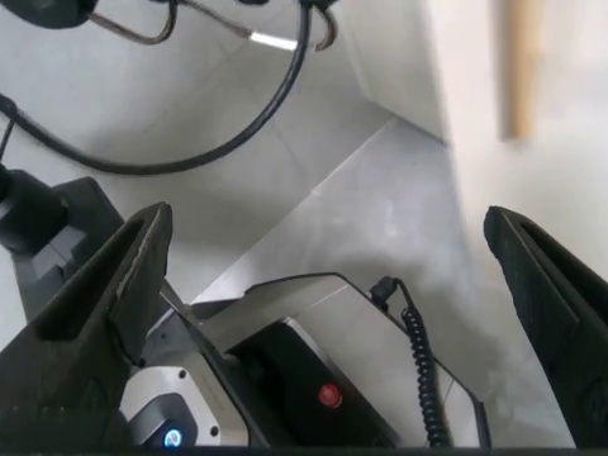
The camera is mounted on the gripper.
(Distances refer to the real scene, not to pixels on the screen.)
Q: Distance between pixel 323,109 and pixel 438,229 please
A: ~339 mm
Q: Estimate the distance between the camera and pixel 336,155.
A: 938 mm.
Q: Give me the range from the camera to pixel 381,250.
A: 876 mm, roughly.
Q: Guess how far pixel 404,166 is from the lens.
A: It's 959 mm away.
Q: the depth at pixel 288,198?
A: The depth is 945 mm.
